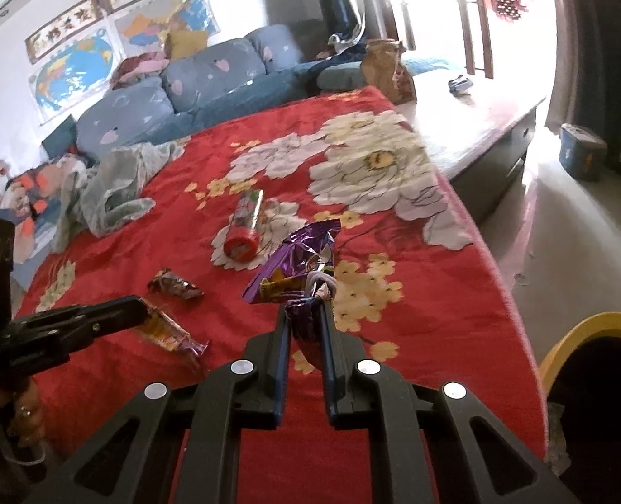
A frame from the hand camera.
Q1. What is the depth value of the blue sofa near <211, 79>?
A1. 210.7 cm

Q2. How far does the crumpled pale green garment near <120, 187> sit from the brown paper bag near <385, 68>?
A2. 91.2 cm

Q3. Order the brown paper bag near <385, 68> and the crumpled pale green garment near <120, 187> by distance to the camera: which is closest?
A3. the crumpled pale green garment

